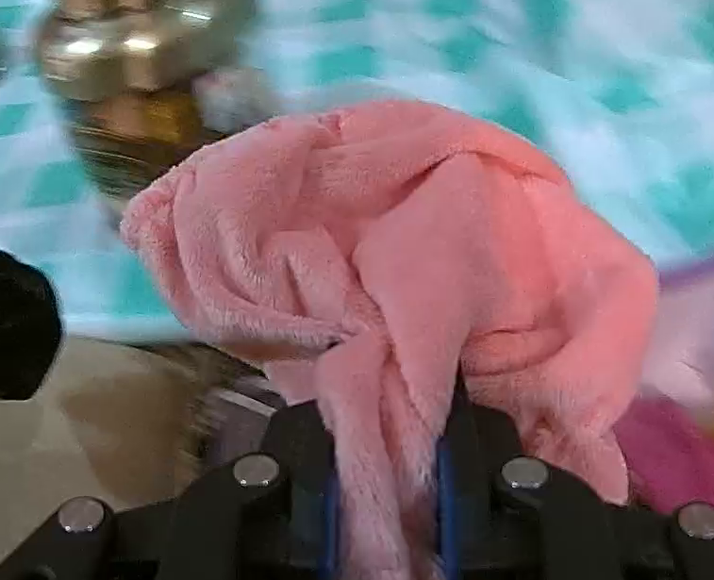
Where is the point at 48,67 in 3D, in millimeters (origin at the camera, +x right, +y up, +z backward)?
(-159, 107, -249)

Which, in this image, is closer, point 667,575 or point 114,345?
point 667,575

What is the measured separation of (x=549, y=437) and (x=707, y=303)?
28.4 centimetres

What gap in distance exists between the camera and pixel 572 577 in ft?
0.196

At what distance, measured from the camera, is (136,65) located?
0.803ft

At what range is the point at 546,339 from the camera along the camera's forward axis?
0.119m

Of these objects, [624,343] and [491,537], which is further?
[624,343]

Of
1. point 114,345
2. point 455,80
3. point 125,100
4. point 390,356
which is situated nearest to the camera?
point 390,356

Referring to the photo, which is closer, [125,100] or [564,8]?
[125,100]

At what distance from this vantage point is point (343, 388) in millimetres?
96

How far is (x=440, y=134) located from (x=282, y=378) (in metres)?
0.082

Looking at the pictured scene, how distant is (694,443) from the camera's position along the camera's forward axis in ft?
0.982

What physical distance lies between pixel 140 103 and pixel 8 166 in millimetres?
250

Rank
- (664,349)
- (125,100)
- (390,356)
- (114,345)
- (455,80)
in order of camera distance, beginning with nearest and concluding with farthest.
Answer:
(390,356) < (125,100) < (114,345) < (664,349) < (455,80)

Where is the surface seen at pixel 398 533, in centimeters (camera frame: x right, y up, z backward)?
(0.6, -3.8, -8.4)

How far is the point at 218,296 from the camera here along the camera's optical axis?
12.2 centimetres

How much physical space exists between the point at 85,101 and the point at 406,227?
218 mm

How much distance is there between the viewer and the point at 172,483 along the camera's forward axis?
26.2cm

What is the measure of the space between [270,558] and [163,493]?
0.205 metres

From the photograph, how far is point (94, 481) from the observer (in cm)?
24.0

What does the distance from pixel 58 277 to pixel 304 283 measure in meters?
0.274

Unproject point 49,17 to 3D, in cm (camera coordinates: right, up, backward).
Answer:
(-17.2, 14.2, -26.0)

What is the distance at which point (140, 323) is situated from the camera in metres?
0.306
